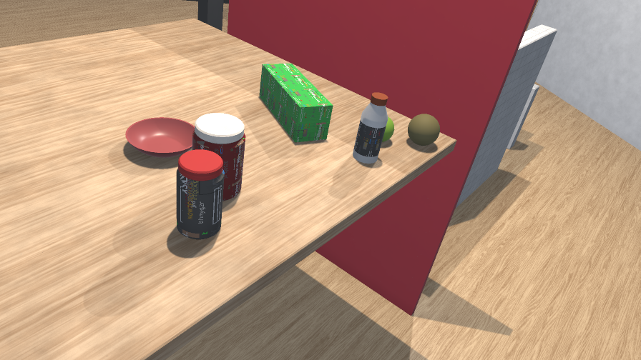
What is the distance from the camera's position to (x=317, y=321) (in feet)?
4.93

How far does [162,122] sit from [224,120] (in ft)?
0.72

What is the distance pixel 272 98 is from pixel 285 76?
2.11 inches

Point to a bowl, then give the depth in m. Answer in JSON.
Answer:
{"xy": [161, 136], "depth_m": 0.901}

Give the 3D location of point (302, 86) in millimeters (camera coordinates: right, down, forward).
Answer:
(-37, -191, 1006)

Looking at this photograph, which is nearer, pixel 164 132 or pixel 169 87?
pixel 164 132

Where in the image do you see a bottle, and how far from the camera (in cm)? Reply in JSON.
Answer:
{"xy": [371, 129], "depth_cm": 90.7}

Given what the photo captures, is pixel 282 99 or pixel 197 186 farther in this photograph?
pixel 282 99

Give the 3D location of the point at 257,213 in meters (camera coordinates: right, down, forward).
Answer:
(-0.099, 0.053, 0.768)

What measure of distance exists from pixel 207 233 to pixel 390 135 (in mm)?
465

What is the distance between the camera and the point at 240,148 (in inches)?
29.13

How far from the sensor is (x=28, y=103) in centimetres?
93.1

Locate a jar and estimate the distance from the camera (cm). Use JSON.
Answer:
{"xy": [199, 193], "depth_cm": 64.7}

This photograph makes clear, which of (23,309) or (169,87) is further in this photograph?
(169,87)

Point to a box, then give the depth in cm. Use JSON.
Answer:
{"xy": [295, 102], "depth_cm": 94.1}

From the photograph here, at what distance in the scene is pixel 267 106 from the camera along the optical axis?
1075 millimetres

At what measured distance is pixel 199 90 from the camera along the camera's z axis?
1093 millimetres

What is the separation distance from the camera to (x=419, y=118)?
1.01 metres

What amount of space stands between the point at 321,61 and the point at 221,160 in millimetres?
853

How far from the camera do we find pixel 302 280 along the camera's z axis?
163.5cm

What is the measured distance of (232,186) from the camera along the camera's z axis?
2.517ft
